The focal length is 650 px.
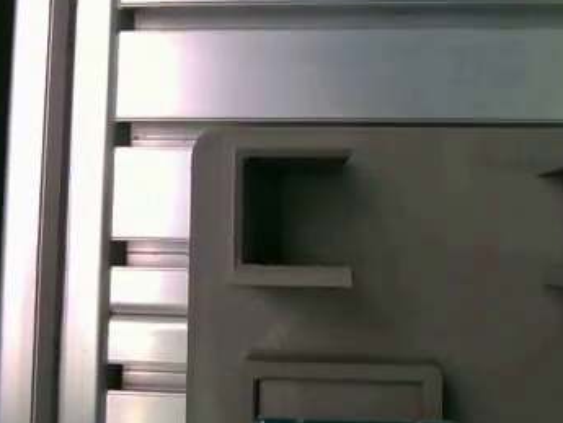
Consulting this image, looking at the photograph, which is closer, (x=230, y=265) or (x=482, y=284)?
(x=230, y=265)

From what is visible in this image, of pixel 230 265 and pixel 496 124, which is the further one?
pixel 496 124

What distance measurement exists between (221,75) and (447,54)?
0.07 m

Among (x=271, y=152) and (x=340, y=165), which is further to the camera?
(x=340, y=165)

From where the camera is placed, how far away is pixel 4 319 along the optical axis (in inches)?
8.06

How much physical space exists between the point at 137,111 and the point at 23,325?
0.256ft

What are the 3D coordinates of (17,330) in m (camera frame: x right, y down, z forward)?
(-0.085, 0.038, 0.204)

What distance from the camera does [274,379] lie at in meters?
0.19

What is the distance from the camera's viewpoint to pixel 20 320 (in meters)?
0.20

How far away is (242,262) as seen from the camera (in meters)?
0.16

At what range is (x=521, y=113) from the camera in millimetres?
206

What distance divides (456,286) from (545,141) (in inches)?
2.07

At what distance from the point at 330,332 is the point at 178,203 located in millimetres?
62

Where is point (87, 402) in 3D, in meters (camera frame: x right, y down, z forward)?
(-0.062, 0.061, 0.205)

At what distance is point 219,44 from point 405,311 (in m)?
0.10

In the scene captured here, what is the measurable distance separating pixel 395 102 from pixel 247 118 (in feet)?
0.16

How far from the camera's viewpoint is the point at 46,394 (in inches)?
8.11

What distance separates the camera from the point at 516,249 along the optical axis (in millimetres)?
199

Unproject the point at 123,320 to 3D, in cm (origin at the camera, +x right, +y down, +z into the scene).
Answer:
(-5.1, 3.5, 20.6)

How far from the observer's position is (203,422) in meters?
0.20

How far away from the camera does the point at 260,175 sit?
0.20 m
